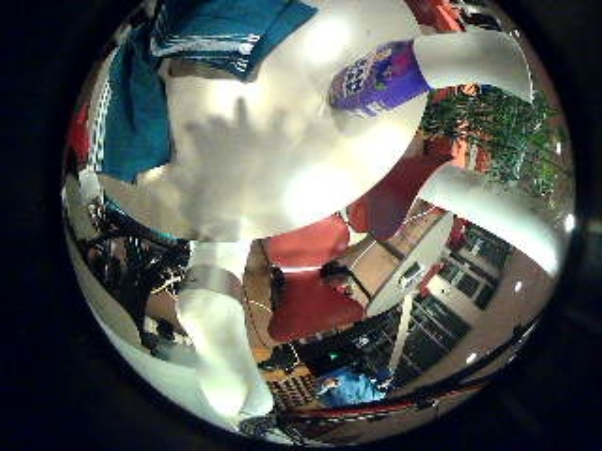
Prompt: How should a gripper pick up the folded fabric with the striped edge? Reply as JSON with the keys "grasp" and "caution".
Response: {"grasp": "pinch a fold or edge of the cloth and lift slowly", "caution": "it is soft and may unfold or drape as it is lifted"}

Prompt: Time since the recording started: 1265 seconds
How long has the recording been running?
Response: 1265 seconds

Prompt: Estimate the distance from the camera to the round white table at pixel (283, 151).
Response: 0.198 m

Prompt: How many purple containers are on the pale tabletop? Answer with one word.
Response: One

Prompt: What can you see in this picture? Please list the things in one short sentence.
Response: I can see a pale tabletop with a teal cloth and a purple container, white robot-like arms, red chairs, another round table, green plants and some cables.

